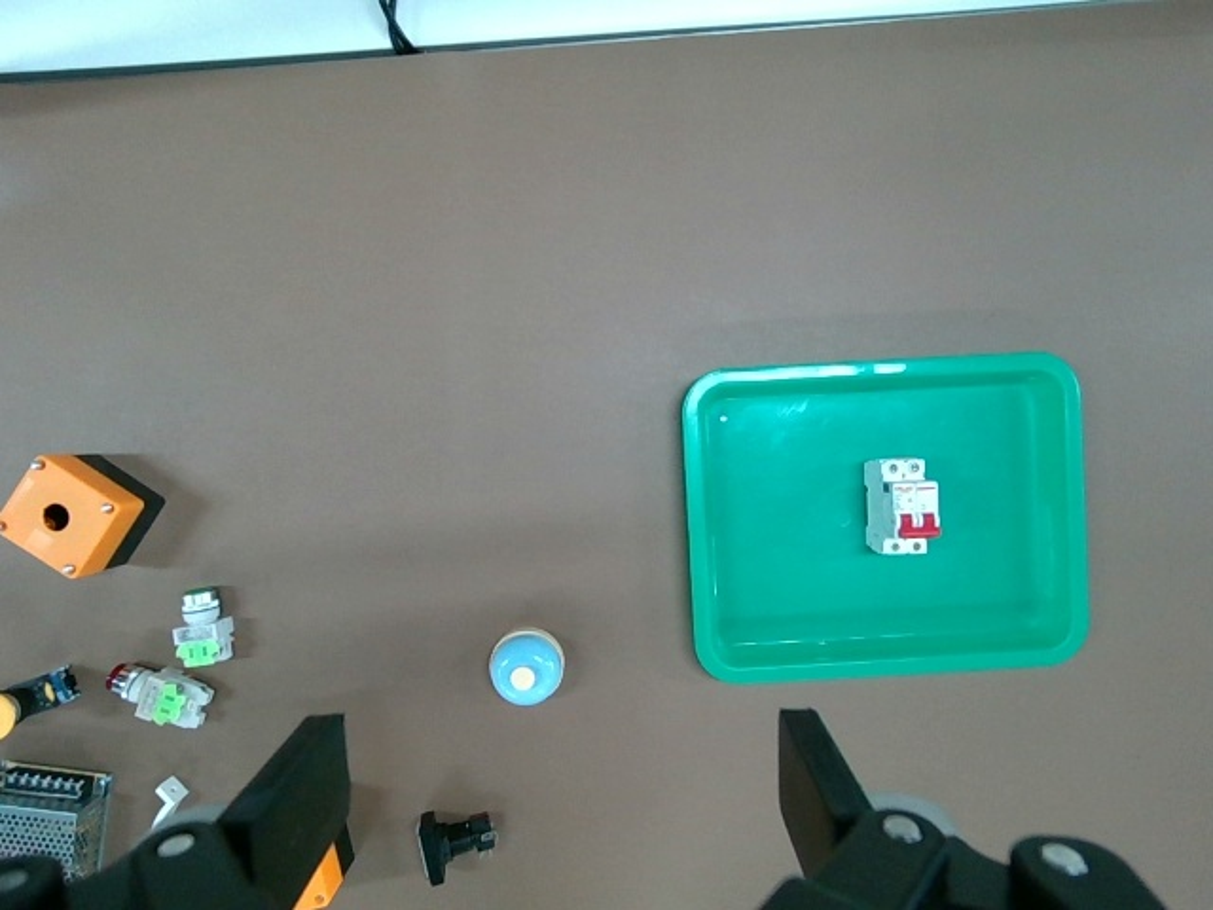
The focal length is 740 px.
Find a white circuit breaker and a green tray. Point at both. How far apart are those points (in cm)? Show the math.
White circuit breaker: at (903, 501), depth ≈ 57.5 cm
Green tray: at (793, 601), depth ≈ 64.2 cm
Gap across the image ≈ 11.6 cm
Depth gap = 64.2 − 57.5 = 6.7 cm
Distance = √(gap across the image² + depth gap²) = √(11.6² + 6.7²) = 13.4 cm
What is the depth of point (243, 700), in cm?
64.6
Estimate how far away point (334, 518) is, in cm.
64.0
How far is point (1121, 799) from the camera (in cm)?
64.6
